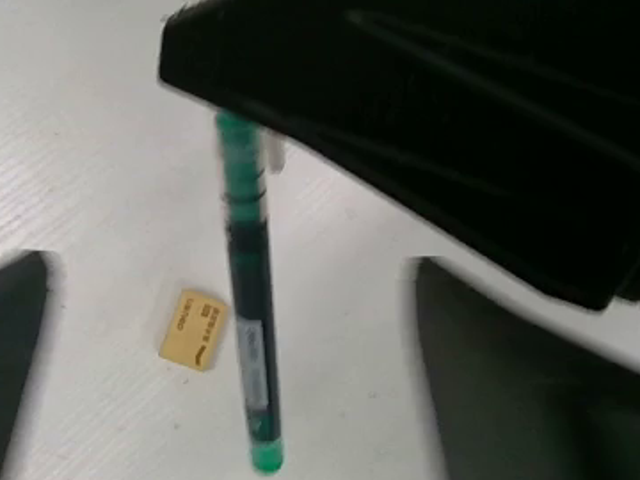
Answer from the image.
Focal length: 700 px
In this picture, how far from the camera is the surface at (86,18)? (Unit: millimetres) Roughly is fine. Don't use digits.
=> Three hundred twenty-two millimetres.
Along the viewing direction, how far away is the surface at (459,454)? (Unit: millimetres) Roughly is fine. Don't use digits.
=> One hundred eighteen millimetres.
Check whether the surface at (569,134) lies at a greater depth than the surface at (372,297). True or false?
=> False.
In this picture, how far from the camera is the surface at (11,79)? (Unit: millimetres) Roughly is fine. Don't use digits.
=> Three hundred eleven millimetres.
